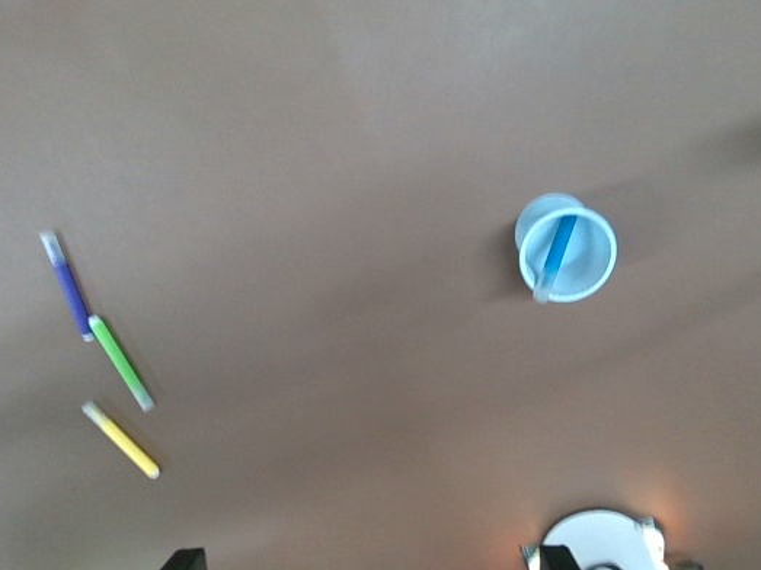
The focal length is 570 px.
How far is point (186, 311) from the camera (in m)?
0.68
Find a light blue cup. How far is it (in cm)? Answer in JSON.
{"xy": [590, 258], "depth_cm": 58.0}
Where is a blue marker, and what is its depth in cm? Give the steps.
Position in the image: (53, 247)
Edge pixels: (47, 232), (91, 340)
Span in the image = √((91 − 47)² + (340 − 232)²) = 117 px
Real span ≈ 13.4 cm
Distance from the camera = focal length × real span / span in the image = 570 × 13.4 / 117 = 65.3 cm
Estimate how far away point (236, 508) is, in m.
0.80
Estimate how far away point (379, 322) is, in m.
0.67
